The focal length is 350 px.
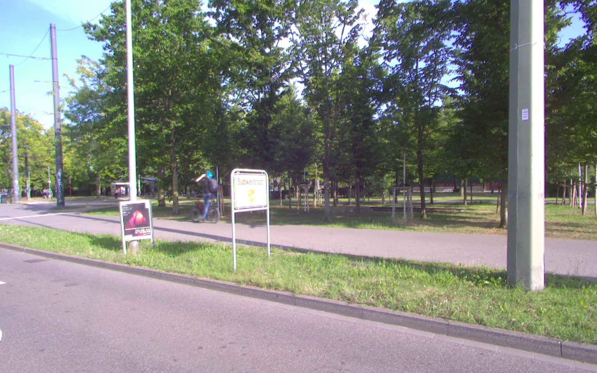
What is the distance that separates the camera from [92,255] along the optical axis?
26.7 ft

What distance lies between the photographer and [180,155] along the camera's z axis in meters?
18.8

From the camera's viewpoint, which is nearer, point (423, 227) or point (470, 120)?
point (470, 120)

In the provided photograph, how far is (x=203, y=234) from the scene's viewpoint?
10.5 meters

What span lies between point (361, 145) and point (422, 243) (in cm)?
854

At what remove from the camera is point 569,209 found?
1783 cm

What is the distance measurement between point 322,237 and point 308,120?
4.46 metres

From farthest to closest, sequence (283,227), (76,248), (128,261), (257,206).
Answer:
1. (283,227)
2. (76,248)
3. (128,261)
4. (257,206)

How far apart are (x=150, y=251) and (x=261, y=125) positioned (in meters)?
7.88

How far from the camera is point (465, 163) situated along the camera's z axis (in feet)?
32.0

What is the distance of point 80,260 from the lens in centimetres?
806

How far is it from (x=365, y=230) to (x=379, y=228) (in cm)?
60

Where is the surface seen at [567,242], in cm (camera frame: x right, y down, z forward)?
(605, 121, 761)

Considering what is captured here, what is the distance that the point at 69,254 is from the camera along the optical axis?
849cm

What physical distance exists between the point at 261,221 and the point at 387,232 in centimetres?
560

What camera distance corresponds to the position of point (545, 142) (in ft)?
14.7

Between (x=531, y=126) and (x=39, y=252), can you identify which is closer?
(x=531, y=126)

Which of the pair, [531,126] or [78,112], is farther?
[78,112]

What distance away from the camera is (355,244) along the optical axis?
26.6 ft

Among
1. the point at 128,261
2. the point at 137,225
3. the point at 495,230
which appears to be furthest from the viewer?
the point at 495,230

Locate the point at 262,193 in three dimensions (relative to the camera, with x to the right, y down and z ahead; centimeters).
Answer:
(-70, 14, 677)

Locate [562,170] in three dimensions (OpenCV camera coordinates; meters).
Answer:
(7.26, -0.43, 9.33)

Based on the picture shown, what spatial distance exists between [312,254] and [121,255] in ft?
14.6
